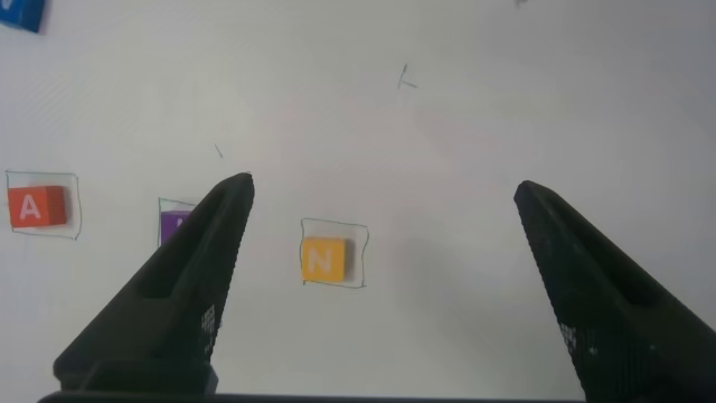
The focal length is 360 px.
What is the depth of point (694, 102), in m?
0.26
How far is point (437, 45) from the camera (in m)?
0.26
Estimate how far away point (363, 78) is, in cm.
26.4
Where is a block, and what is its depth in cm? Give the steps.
Position in the image: (38, 211)
Edges: (36, 187), (38, 226)
Apparent span = √((38 - 36)² + (226 - 187)²) = 39 px
Real span ≈ 2.9 cm
Depth = focal length × real span / apparent span = 360 × 2.9 / 39 = 26.8 cm
